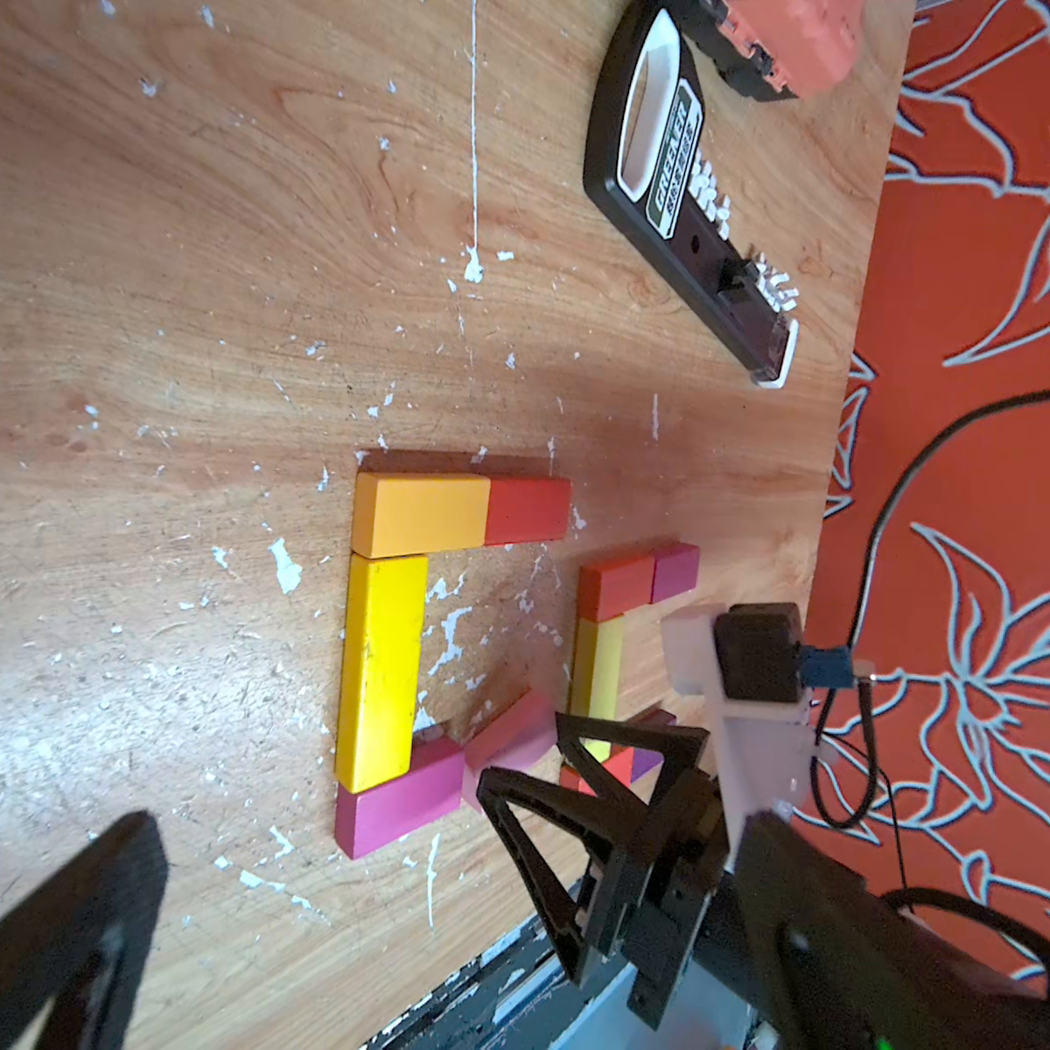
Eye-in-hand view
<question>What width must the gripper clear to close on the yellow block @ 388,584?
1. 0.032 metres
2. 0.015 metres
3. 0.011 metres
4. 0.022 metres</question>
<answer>1. 0.032 metres</answer>
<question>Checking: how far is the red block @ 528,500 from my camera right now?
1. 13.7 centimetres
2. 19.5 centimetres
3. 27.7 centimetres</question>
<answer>3. 27.7 centimetres</answer>
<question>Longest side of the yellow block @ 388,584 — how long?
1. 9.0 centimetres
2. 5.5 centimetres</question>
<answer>1. 9.0 centimetres</answer>
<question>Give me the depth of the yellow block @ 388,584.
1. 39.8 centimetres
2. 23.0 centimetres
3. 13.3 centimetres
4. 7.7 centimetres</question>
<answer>2. 23.0 centimetres</answer>
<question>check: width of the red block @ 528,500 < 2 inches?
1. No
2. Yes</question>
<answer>2. Yes</answer>
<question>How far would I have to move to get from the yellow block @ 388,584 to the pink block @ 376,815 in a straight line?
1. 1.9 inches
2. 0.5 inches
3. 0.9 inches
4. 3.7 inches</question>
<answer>4. 3.7 inches</answer>
